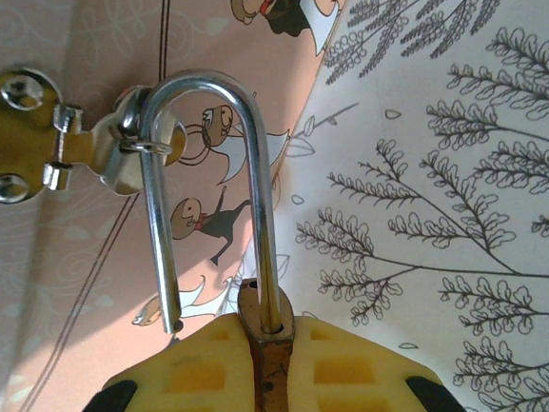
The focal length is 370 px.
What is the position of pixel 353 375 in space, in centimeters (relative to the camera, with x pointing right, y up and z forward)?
(1.5, -3.3, 7.3)

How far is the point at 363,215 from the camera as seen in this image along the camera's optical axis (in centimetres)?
10.3

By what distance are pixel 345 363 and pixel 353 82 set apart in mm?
72

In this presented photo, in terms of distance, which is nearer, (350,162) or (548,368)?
(548,368)

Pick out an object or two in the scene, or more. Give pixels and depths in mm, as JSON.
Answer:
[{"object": "brass hasp", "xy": [7, 145], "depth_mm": 67}, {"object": "silvery shackle", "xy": [197, 83], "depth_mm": 74}, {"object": "padlock", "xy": [271, 359], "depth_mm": 79}]

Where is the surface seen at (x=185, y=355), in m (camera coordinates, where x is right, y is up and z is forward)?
(-0.018, -0.029, 0.073)

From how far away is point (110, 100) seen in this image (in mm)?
77

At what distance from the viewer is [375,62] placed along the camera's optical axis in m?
0.099

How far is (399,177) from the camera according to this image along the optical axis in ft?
0.318

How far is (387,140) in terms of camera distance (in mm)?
98

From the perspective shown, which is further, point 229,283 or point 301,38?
point 229,283

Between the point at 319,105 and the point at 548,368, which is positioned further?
the point at 319,105

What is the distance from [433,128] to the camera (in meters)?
0.091

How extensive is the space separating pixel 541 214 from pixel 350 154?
0.047 metres

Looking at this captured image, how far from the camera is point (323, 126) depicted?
110 mm

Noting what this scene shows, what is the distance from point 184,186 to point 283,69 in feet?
0.142

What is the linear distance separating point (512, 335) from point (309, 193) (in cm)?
6.1

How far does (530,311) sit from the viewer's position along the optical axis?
8.1 cm
